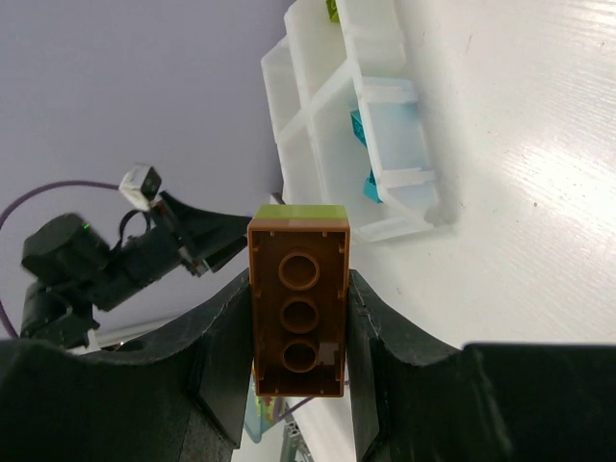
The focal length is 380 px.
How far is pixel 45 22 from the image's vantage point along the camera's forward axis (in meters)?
0.524

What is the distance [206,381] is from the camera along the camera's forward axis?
3.00 inches

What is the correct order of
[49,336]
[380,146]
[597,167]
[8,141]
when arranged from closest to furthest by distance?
[597,167], [380,146], [49,336], [8,141]

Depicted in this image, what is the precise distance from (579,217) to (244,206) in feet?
2.211

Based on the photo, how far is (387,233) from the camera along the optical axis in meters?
0.439

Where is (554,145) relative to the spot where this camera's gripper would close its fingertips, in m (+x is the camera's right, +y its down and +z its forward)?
(0.190, -0.082, 0.138)

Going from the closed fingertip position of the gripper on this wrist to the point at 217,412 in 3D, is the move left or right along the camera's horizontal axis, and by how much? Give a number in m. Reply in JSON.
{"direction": "left", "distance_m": 0.017}

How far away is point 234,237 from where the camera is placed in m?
0.462

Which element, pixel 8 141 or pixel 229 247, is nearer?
pixel 229 247

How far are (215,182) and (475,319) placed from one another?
0.578 meters

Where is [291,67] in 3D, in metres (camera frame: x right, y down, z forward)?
(-0.038, -0.257, 0.602)

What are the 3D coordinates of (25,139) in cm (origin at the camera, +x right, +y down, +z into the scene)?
(-45.6, -14.1, 58.8)

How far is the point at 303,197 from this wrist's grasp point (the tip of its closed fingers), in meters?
0.438

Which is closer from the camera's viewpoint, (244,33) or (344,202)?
(344,202)

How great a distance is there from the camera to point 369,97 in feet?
1.231

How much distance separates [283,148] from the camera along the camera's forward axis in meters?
0.577

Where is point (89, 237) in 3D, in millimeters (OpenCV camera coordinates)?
(-240, 9, 399)

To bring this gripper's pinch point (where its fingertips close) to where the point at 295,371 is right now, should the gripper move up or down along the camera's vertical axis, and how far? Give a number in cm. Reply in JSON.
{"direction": "down", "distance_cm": 3.0}

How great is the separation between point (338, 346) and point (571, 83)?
269 millimetres

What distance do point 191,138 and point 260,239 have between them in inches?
25.58

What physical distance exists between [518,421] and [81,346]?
535 millimetres

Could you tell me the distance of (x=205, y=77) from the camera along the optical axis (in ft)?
2.163

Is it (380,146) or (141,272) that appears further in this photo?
(141,272)

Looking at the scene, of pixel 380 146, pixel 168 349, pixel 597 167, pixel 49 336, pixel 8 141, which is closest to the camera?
pixel 168 349

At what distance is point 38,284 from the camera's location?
42.8 centimetres

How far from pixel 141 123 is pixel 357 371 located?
0.678 metres

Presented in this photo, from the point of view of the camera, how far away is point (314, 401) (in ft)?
2.692
